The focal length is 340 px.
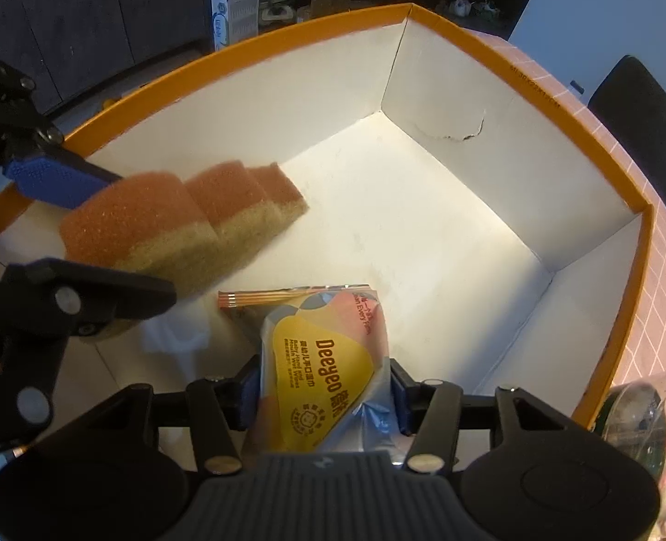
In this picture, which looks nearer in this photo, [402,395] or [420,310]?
[402,395]

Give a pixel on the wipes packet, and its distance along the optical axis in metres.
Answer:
(325, 378), 0.113 metres

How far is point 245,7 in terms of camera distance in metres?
1.201

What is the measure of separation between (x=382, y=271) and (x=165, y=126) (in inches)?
6.15

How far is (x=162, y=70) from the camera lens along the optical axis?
1.324 metres

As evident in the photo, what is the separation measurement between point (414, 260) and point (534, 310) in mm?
100

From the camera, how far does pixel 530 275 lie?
0.239 meters

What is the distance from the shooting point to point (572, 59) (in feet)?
3.873

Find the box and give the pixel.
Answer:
(506, 57)

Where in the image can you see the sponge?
(183, 223)

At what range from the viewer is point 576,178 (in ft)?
0.577

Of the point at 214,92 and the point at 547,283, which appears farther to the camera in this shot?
the point at 547,283

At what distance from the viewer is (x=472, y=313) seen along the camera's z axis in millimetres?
221

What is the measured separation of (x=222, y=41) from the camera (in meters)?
1.323

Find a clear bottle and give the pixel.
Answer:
(649, 415)

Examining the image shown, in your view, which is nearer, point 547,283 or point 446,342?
point 446,342

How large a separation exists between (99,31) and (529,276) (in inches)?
65.24

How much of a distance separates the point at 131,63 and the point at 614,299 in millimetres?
1799

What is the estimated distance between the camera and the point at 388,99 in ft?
0.859

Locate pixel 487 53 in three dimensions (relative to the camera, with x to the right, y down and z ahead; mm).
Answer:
(98, -139, 172)

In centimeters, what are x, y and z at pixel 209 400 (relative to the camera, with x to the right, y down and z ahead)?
(-3.2, 3.4, 8.1)
